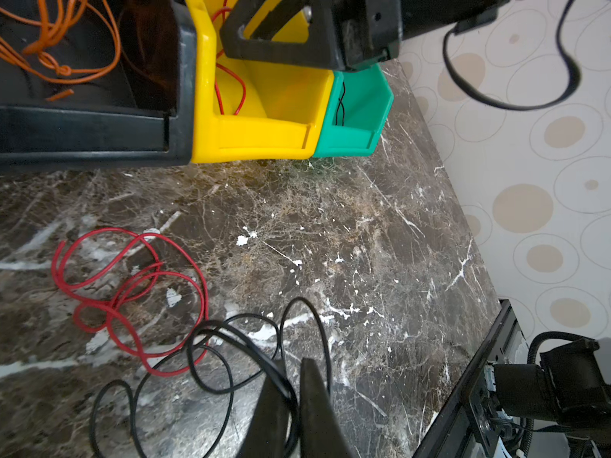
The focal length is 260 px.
Q1. what depth is pixel 157,184 at
Tell me briefly.
A1. Pixel 157,184 appears at a camera distance of 16.8 centimetres.

Q2. Distance from pixel 2,315 to pixel 448,129? Tell me briefly.
A2. Measured point to point, pixel 448,129 and pixel 2,315 are 83.0 centimetres apart.

Q3. I'd like the distance from the camera to pixel 451,300. Tell me briefly.
A3. Measured from the camera, pixel 451,300 is 42.5 centimetres away.

Q4. From where the camera is, is pixel 448,129 the more distant one compared to pixel 2,315? Reply YES or NO.
A4. YES

Q5. Along the viewing direction, how far away is pixel 151,139? Tell me briefly.
A5. The camera is separated from pixel 151,139 by 13.6 centimetres.

Q6. how far apart pixel 568,375 and pixel 173,400
Tell me briefly.
A6. A straight line from pixel 568,375 to pixel 173,400 would be 44.3 centimetres long.

Q7. what's the real distance pixel 157,184 to pixel 451,300
Tell me briefly.
A7. The vector from pixel 157,184 to pixel 451,300 has a length of 44.3 centimetres.

Q8. Find the distance between pixel 173,400 and the camera. Tell me briefly.
A8. The distance from the camera to pixel 173,400 is 13.8 centimetres.

